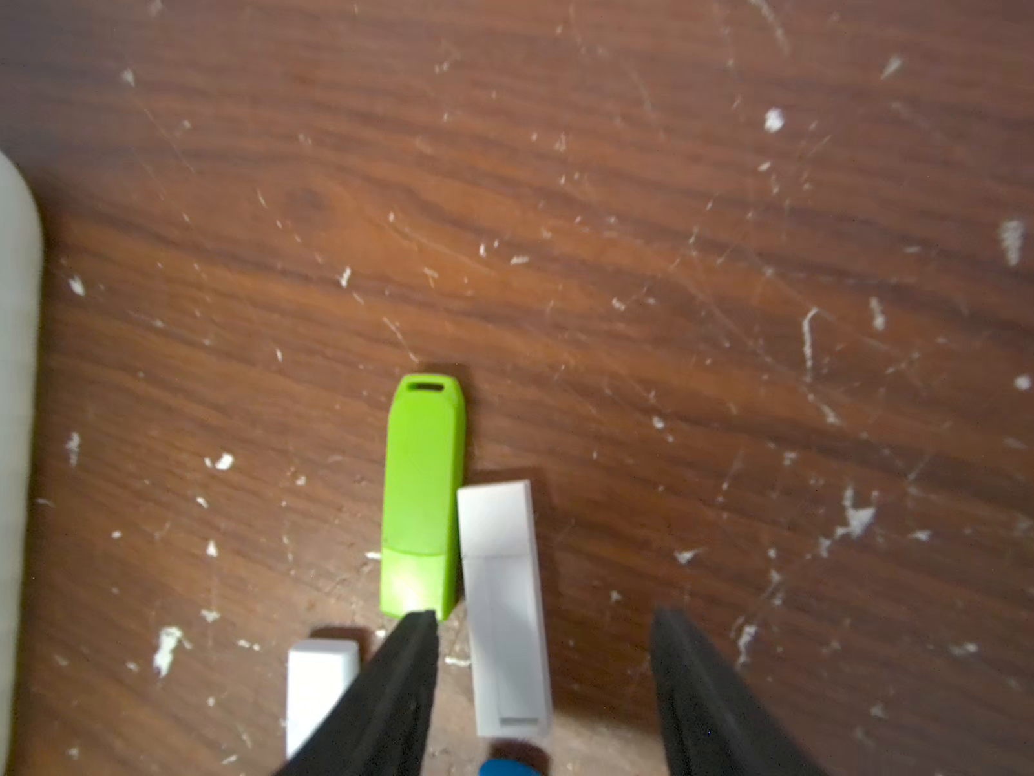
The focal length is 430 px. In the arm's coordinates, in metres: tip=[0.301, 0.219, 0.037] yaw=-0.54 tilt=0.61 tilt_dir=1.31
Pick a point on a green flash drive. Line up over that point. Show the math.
Green flash drive: at (426, 434)
Where the gripper would land: (556, 611)
Error right in the image ≈ -0.033 m
Error up in the image ≈ 0.042 m
Image right, in the arm's axes = (cos(yaw), sin(yaw)) = (cos(-0.54), sin(-0.54)) = (0.858, -0.514)
Image up, in the arm's axes = (-sin(yaw), cos(yaw)) = (0.514, 0.858)
Move = error right * image right + error up * image up = -0.033 * (0.858, -0.514) + 0.042 * (0.514, 0.858) = (-0.007, 0.053) m
Target = tip + move = (0.301, 0.219) + (-0.007, 0.053) = (0.294, 0.272) m
Length of the move = sqrt((-0.007)^2 + 0.053^2) = 0.053 m
Lined up before moving (within 0.02 m)? 0.053 >= 0.02, so no
